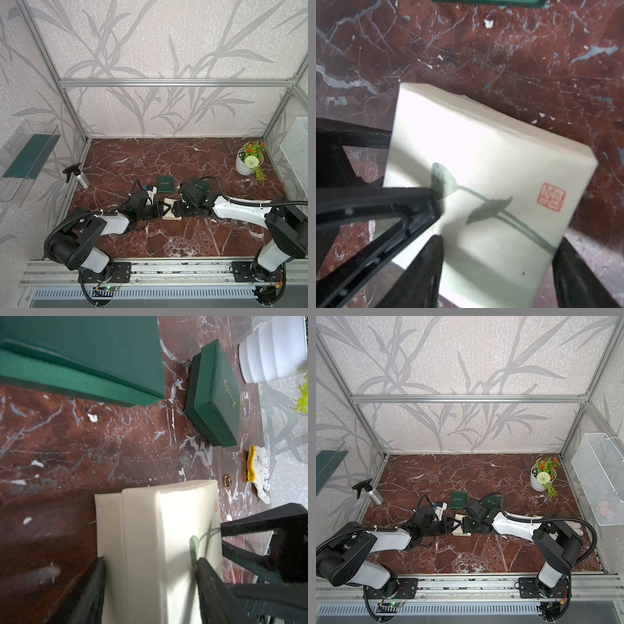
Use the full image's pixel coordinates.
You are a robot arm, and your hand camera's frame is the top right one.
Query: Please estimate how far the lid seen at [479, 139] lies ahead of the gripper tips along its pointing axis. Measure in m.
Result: 0.01 m
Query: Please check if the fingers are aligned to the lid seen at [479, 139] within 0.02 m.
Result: no
